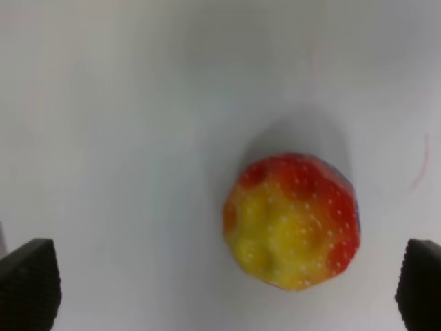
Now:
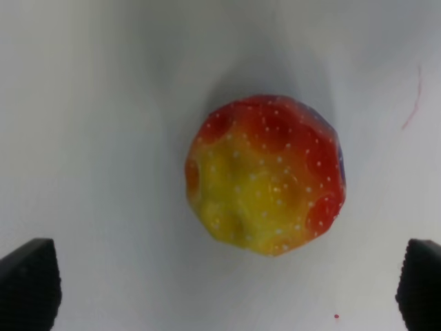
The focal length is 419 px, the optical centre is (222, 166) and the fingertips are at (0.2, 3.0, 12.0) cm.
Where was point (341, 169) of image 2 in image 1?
[357, 219]
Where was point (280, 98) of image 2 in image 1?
[307, 157]
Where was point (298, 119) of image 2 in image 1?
[323, 175]
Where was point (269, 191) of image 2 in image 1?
[297, 232]
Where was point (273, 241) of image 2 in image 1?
[297, 277]
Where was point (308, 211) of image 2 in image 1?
[328, 252]
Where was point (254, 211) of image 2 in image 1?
[283, 248]
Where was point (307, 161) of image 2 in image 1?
[330, 209]
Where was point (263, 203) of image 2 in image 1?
[291, 242]
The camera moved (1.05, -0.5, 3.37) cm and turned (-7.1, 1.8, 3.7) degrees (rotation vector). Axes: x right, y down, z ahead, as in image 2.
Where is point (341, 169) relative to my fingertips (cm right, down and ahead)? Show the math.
Same point in image 1: (357, 219)
Lens distortion: small
Without the rotation = (357, 219) rotated by (7.1, -1.8, -3.7) degrees = (343, 158)
Shift in y = 158 - 169 = -11 px
Pixels from centre = 158 - 166 = -8 px
Depth = (focal length · move down - pixels from centre · move ahead) / shift = (419 · (-0.5) - (-8) · 3.37) / (-11) = (-209.5 - (-26.96)) / (-11) = -182.54 / (-11) = 16.6 cm
Right of the camera = (x - centre x) · depth / focal length = (341 - 222) · 16.6 / 419 = 4.7 cm
Down from the camera = (y - centre y) · depth / focal length = (169 - 166) · 16.6 / 419 = 0.1 cm
Offset = (right, down, depth) - fingertips = (4.7, 0.1, 16.6) - (0.2, 3.0, 12.0) = (4.5, -2.9, 4.6) cm
Would closing now pinch that exact spot? no
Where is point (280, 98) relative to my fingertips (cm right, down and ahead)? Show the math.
Same point in image 1: (307, 157)
Lens distortion: small
Without the rotation = (307, 157) rotated by (7.1, -1.8, -3.7) degrees = (292, 100)
Shift in x = 292 - 280 = 12 px
Pixels from centre = 292 - 222 = 70 px
Depth = (focal length · move right - pixels from centre · move ahead) / shift = (419 · 1.05 - 70 · 3.37) / 12 = (439.95 - 235.9) / 12 = 204.05 / 12 = 17.0 cm
Right of the camera = (x - centre x) · depth / focal length = (280 - 222) · 17.0 / 419 = 2.4 cm
Down from the camera = (y - centre y) · depth / focal length = (98 - 166) · 17.0 / 419 = -2.8 cm
Offset = (right, down, depth) - fingertips = (2.4, -2.8, 17.0) - (0.2, 3.0, 12.0) = (2.2, -5.8, 5.0) cm
Would closing now pinch that exact spot? no
